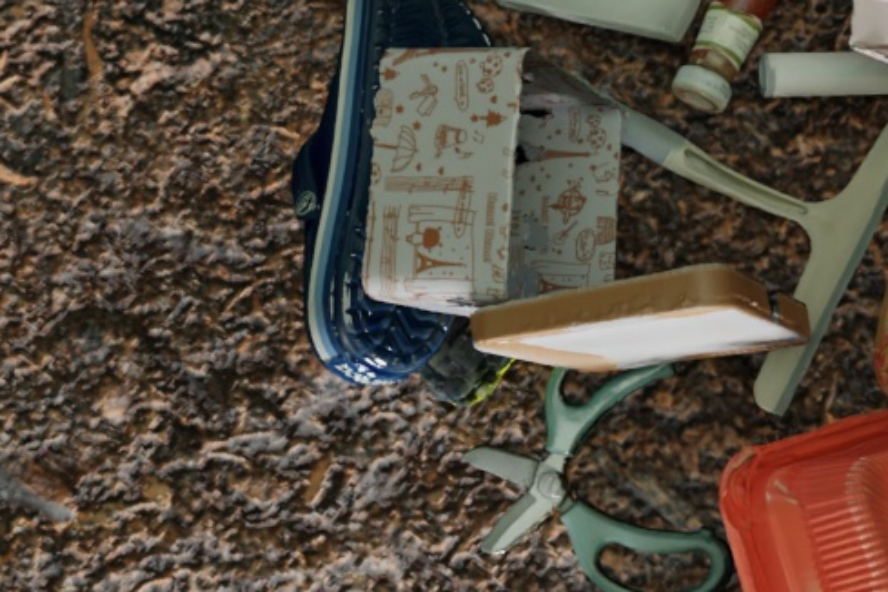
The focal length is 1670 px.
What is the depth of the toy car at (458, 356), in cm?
97.6
